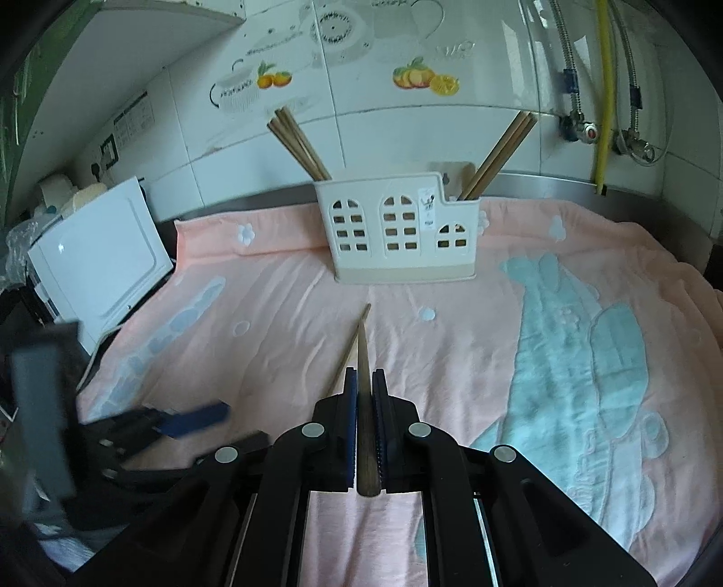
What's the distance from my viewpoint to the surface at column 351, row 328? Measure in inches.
12.0 inches
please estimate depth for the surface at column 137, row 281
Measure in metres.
0.443 metres
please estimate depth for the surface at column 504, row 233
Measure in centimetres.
39.4 centimetres
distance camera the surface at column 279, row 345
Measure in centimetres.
30.0 centimetres
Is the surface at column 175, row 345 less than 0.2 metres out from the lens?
no
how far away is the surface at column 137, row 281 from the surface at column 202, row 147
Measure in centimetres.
30.8 centimetres
